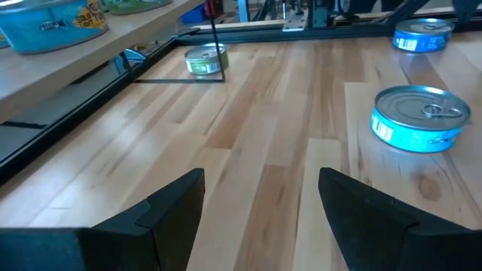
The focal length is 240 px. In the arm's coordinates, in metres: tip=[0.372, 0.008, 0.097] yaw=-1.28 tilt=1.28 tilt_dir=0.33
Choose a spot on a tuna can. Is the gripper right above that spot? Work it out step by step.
Tuna can: pixel (420, 115)
Spot straight below the gripper: below the picture
Offset right in the picture ≈ 0.163 m
Offset up in the picture ≈ 0.136 m
Picture right, in the arm's axes = (cos(yaw), sin(yaw)) = (cos(-1.28), sin(-1.28)) = (0.287, -0.958)
Picture up, in the arm's axes = (-sin(yaw), cos(yaw)) = (0.958, 0.287)
Move = offset right × picture right + offset up × picture up = 0.163 × (0.287, -0.958) + 0.136 × (0.958, 0.287) = (0.177, -0.117) m
Goal = tip + move = (0.372, 0.008) + (0.177, -0.117) = (0.549, -0.109) m
Length of the move = √(0.177² + (-0.117)²) = 0.212 m
Lined up (within 0.02 m)? 0.212 ≥ 0.02, so no
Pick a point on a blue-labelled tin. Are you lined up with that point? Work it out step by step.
Blue-labelled tin: pixel (46, 25)
Spot straight below the gripper: below the picture
Offset right in the picture ≈ -0.158 m
Offset up in the picture ≈ 0.127 m
Picture right, in the arm's axes = (cos(yaw), sin(yaw)) = (cos(-1.28), sin(-1.28)) = (0.287, -0.958)
Picture up, in the arm's axes = (-sin(yaw), cos(yaw)) = (0.958, 0.287)
Move = offset right × picture right + offset up × picture up = -0.158 × (0.287, -0.958) + 0.127 × (0.958, 0.287) = (0.076, 0.188) m
Goal = tip + move = (0.372, 0.008) + (0.076, 0.188) = (0.448, 0.196) m
Length of the move = √(0.076² + 0.188²) = 0.203 m
Lined up (within 0.02 m)? 0.203 ≥ 0.02, so no
